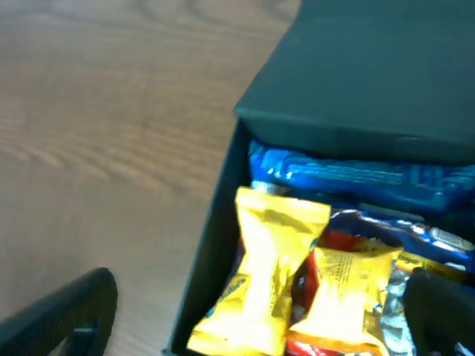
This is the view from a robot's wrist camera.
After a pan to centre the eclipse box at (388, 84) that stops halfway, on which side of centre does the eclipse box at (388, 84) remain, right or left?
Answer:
Right
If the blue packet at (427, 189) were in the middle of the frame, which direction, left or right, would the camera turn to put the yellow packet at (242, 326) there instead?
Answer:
Left
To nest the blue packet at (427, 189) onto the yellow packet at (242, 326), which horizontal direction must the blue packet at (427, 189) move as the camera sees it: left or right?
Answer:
Left
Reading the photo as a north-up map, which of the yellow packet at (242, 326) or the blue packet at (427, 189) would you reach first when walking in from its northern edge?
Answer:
The blue packet
